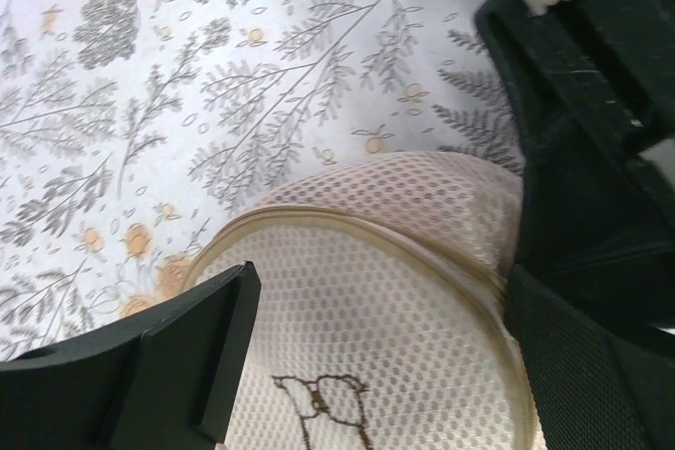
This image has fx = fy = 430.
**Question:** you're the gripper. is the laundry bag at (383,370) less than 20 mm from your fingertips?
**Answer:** No

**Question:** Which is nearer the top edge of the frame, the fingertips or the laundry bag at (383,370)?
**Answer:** The fingertips

